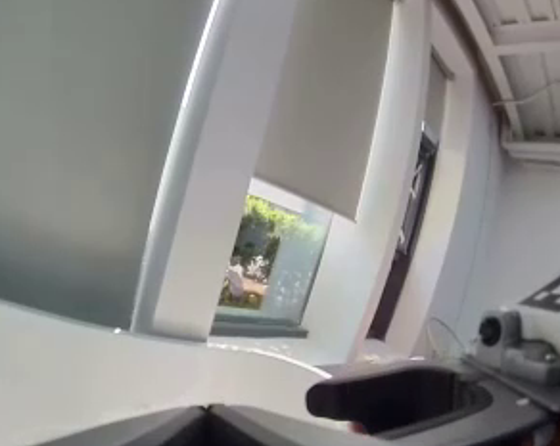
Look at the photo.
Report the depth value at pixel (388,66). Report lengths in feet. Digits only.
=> 5.2
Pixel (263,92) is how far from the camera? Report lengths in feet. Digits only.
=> 2.9
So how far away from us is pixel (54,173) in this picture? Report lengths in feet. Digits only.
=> 2.1
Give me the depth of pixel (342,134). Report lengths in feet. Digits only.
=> 4.5
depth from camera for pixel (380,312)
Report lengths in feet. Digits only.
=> 7.1
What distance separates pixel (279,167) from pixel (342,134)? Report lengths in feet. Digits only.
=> 1.4
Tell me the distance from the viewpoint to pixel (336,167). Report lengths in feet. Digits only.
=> 4.5
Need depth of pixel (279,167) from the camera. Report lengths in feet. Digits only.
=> 3.7
